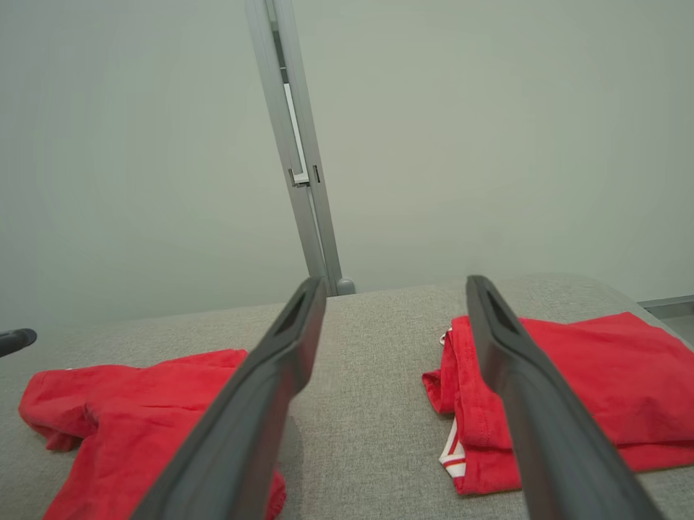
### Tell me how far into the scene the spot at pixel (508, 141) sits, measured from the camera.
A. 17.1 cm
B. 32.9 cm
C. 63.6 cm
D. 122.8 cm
C.

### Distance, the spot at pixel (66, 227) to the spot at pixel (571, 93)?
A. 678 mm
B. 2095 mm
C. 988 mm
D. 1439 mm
C.

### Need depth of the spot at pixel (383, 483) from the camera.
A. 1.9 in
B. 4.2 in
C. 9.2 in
C.

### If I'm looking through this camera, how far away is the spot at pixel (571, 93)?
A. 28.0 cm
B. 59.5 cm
B.

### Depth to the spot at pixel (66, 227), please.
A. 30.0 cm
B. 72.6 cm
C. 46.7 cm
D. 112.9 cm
B.

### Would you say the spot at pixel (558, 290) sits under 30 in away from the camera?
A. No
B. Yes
B.

